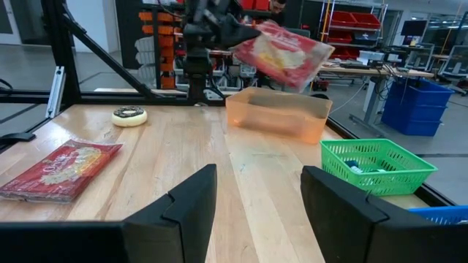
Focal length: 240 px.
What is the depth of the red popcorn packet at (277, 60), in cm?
44.2
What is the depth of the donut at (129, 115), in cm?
56.5
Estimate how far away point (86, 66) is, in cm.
374.5
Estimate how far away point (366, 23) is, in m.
3.477
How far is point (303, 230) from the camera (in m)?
0.319
